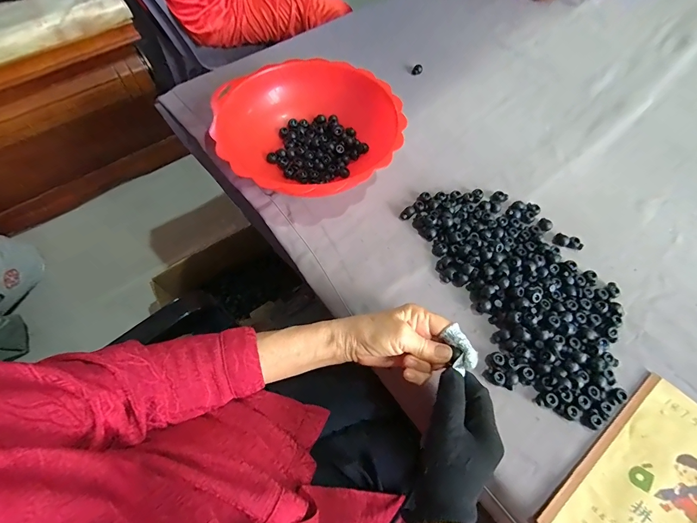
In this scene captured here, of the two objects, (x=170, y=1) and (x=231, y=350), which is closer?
(x=231, y=350)

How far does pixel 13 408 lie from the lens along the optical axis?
215 mm

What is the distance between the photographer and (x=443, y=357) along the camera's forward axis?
0.334m

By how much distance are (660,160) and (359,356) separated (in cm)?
57.1

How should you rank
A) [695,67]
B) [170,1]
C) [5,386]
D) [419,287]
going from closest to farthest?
[5,386]
[419,287]
[695,67]
[170,1]

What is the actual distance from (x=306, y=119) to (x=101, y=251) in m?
1.054

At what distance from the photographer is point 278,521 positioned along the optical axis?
10.98 inches

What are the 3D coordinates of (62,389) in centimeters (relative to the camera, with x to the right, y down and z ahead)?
(-20.4, 9.1, 25.0)

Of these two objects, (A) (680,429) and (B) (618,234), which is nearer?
(A) (680,429)

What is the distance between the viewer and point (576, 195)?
1.626 ft

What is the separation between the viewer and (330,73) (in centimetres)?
49.8

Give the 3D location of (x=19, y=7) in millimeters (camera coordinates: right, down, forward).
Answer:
(-758, -585, 808)

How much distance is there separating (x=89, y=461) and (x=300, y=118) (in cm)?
47.8

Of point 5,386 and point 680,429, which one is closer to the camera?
point 5,386

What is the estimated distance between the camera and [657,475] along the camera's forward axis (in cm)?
32.8

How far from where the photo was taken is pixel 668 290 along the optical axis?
0.433m

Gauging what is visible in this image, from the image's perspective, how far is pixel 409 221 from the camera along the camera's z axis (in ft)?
1.550

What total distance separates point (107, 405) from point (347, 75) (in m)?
0.472

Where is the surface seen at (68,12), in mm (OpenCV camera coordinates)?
(-648, -575, 810)

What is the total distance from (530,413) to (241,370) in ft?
0.967

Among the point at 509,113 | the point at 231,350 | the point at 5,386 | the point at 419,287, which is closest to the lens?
the point at 5,386

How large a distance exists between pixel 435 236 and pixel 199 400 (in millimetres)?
321

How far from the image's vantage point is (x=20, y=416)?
0.703ft
